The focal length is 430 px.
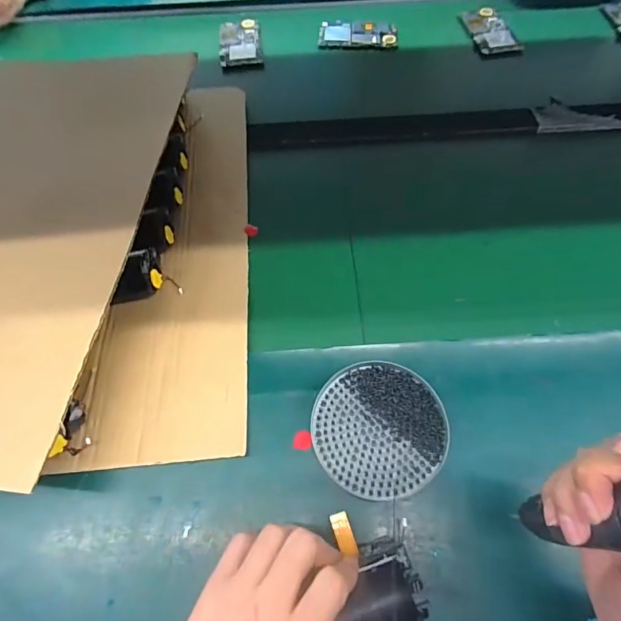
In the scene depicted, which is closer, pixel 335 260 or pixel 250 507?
pixel 250 507

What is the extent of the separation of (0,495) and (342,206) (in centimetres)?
43.4

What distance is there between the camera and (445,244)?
48.1 cm

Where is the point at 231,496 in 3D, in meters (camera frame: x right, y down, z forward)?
(-0.067, 0.156, 0.357)

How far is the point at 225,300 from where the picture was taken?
449mm

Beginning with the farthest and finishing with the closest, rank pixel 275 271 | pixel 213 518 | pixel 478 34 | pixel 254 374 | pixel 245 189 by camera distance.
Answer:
pixel 478 34 → pixel 245 189 → pixel 275 271 → pixel 254 374 → pixel 213 518

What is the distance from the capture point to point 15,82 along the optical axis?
0.48 meters

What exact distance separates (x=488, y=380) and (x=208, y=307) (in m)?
0.28

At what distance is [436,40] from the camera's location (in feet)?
2.24

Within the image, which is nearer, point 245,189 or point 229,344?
point 229,344

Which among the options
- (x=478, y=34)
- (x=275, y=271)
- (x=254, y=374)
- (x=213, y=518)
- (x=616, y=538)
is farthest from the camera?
(x=478, y=34)

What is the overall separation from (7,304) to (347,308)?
0.39 meters

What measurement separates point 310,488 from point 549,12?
0.88 m

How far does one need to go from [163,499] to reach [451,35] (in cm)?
76.5

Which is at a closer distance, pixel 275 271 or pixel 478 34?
pixel 275 271

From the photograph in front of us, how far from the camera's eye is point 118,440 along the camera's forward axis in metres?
0.37

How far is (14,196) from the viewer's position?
1.652 feet

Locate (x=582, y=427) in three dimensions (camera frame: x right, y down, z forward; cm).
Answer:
(23.9, 10.3, 37.5)

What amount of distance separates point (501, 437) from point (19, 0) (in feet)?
3.13

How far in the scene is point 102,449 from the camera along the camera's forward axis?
36.9cm

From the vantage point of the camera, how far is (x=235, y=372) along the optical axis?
404 mm

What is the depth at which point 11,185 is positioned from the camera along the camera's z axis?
0.50m

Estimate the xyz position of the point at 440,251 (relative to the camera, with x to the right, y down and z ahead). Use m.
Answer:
(0.146, -0.066, 0.477)
